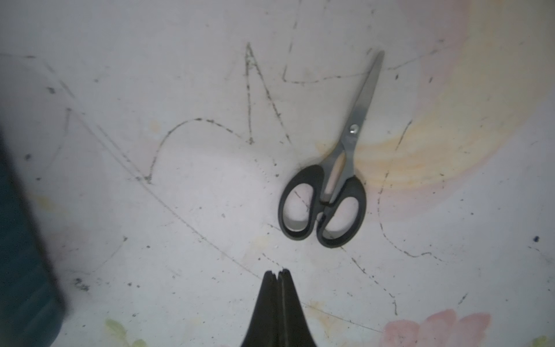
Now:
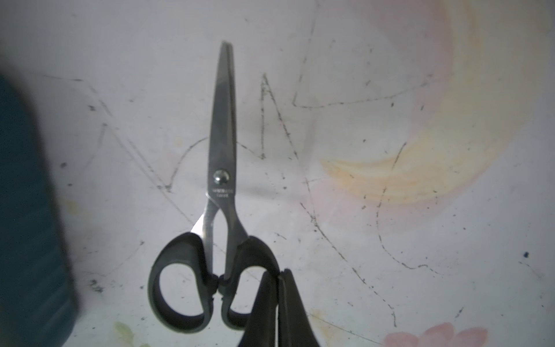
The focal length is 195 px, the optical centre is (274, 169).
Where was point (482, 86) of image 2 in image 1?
[500, 52]
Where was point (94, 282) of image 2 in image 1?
[79, 280]
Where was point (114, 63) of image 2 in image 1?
[71, 35]
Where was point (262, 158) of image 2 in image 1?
[250, 143]
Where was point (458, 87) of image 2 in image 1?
[473, 54]
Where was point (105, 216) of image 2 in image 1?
[81, 212]
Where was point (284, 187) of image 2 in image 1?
[276, 175]
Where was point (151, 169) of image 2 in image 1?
[127, 159]
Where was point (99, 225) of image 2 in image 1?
[77, 221]
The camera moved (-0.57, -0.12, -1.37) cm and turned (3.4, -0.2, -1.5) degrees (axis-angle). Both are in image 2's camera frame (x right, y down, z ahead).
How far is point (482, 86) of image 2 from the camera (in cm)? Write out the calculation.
Same point in image 1: (500, 52)
Lens distortion: small, but non-square pixels can throw off triangulation
Depth by eye ≈ 12.4 cm
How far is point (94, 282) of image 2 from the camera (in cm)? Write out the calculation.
Same point in image 1: (79, 280)
Lens distortion: small, but non-square pixels can throw off triangulation
Depth by eye ≈ 16.3 cm
